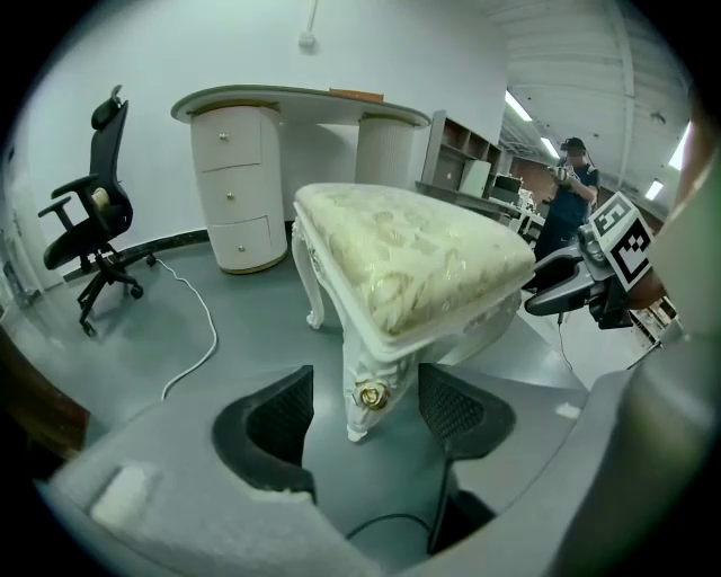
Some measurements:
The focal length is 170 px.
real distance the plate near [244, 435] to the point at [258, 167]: Not in this picture.
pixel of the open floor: [225, 316]
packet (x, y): Not in view.
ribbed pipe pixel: No ribbed pipe in view.
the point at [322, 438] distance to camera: 12.3 in.
